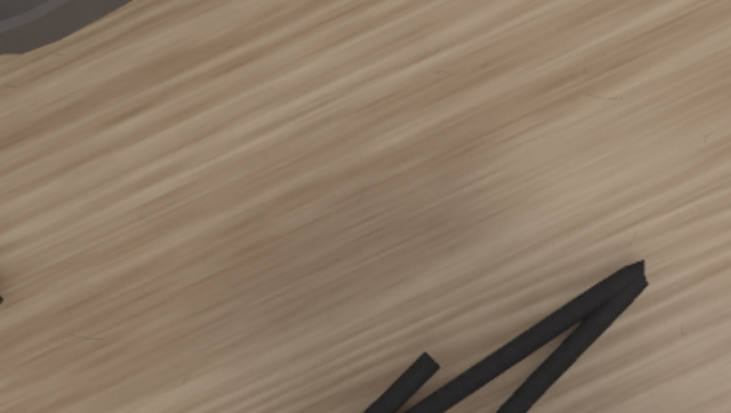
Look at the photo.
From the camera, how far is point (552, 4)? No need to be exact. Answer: ~11 in
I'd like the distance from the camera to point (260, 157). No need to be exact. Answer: ~11 in
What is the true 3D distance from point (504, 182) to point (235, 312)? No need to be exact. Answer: ~3 in
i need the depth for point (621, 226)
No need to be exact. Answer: ~11 in
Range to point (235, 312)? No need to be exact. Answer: ~11 in
